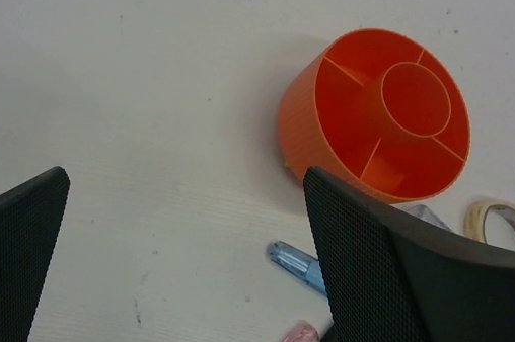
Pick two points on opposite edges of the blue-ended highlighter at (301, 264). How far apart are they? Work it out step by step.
Actual size ~ 2.3 cm
Opposite edges: (294, 276), (308, 255)
Size in the image = sqrt((308 - 294)**2 + (276 - 255)**2) = 25 px
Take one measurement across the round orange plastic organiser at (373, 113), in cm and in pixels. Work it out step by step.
Actual size ~ 15.7 cm
Opposite edges: (287, 91), (469, 137)
Size in the image = sqrt((469 - 287)**2 + (137 - 91)**2) = 188 px
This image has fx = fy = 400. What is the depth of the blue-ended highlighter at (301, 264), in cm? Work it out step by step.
Depth = focal length * actual size / size in the image = 400 * 2.3 / 25 = 36.8 cm
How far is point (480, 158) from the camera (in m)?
0.435
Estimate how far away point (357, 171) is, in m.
0.304
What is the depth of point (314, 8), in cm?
45.0
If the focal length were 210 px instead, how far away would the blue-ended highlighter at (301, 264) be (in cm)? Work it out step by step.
Depth = focal length * actual size / size in the image = 210 * 2.3 / 25 = 19.3 cm
